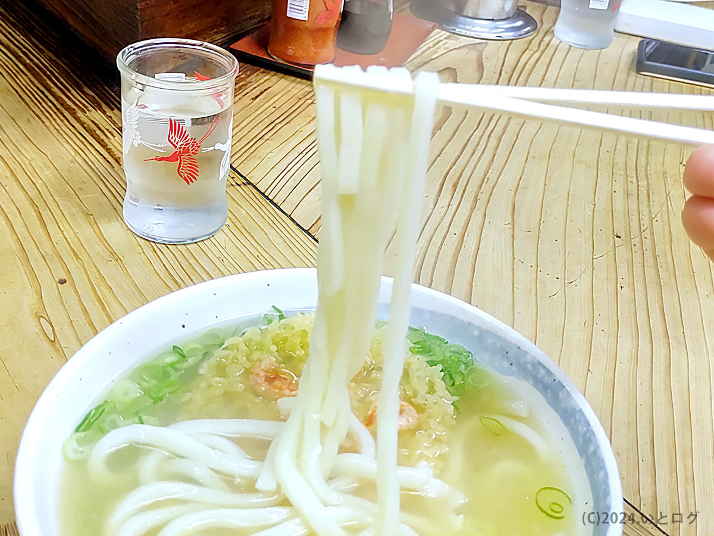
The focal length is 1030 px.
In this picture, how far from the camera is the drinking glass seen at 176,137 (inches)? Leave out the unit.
20.7
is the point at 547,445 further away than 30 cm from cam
Yes
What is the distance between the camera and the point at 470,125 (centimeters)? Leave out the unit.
68.6
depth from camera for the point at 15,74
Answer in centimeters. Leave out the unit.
66.0
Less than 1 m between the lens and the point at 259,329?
Yes
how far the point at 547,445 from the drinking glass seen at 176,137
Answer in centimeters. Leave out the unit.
24.0
